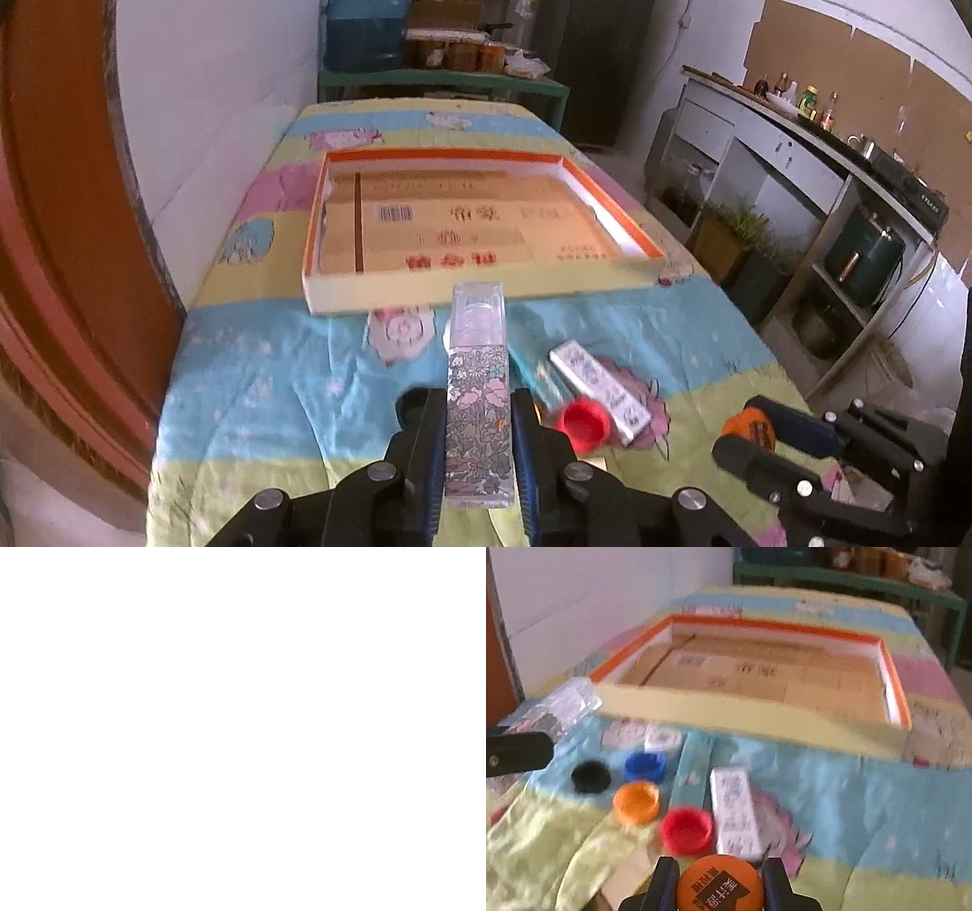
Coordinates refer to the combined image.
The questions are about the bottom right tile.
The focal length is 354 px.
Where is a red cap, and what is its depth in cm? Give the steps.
Location: (688, 829)
Endpoints: (660, 834), (713, 832)
Span in the image = sqrt((713 - 660)**2 + (834 - 832)**2) = 53 px
Actual span ~ 3.2 cm
Depth = focal length * actual span / span in the image = 354 * 3.2 / 53 = 21.4 cm
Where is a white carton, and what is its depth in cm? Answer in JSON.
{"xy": [735, 811], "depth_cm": 21.9}
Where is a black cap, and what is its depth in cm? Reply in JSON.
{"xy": [592, 776], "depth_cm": 25.0}
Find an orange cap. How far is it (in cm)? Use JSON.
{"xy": [636, 800], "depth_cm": 23.2}
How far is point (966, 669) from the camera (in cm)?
173.2
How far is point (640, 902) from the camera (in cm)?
8.9
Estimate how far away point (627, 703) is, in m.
0.309
